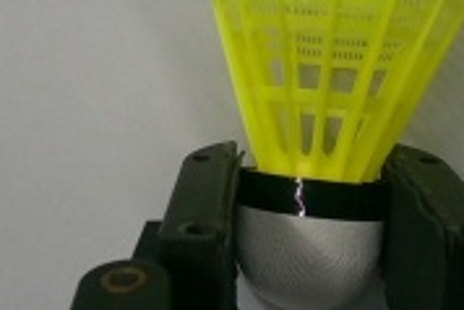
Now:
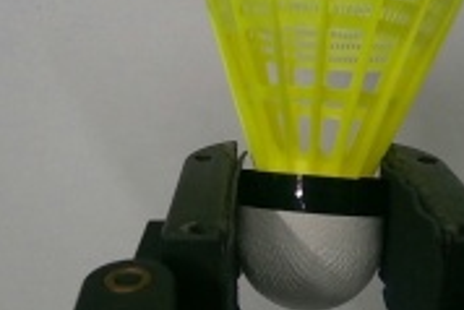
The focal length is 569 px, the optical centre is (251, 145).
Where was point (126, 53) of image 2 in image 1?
out of view
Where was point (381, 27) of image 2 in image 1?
moved
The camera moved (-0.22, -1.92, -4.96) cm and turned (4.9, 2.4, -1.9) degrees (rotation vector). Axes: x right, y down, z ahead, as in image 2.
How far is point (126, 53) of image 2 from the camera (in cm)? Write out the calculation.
Match in image 1: out of view, so can't triangulate
Depth by eye ≈ 19.8 cm
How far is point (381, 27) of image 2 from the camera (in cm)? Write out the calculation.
Match in image 1: it moved, so can't triangulate
Depth by eye ≈ 6.9 cm
